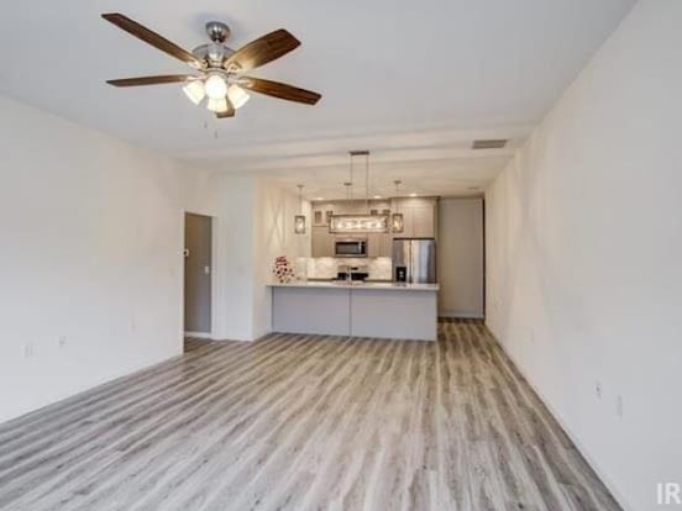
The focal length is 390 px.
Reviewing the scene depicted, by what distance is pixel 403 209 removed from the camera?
8539mm

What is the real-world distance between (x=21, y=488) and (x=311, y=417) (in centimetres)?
192

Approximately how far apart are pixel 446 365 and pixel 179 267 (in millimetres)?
3805

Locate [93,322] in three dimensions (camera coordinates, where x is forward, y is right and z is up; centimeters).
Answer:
(413, -261, -71)

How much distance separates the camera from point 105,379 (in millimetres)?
4234

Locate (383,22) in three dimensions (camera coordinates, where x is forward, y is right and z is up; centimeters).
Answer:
(221, 24, 133)

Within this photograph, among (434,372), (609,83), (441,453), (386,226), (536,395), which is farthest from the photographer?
(386,226)

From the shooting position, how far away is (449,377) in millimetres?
4419

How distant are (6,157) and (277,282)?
169 inches

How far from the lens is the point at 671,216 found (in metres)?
1.68

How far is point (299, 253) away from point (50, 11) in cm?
664

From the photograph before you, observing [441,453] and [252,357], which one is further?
[252,357]

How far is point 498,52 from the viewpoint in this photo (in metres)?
2.52

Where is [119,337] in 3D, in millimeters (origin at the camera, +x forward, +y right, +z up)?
(4458, -2520, -933)

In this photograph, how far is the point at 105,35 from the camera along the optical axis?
2.35m

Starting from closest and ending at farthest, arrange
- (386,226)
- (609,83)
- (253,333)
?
(609,83) → (253,333) → (386,226)

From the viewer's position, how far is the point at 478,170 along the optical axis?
5898mm

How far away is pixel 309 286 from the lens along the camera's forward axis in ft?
21.9

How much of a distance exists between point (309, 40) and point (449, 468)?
2.86 metres

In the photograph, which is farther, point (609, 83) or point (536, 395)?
point (536, 395)

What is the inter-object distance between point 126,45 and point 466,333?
6282 millimetres

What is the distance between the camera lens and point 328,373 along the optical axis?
458 centimetres

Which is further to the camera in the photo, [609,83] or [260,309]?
[260,309]
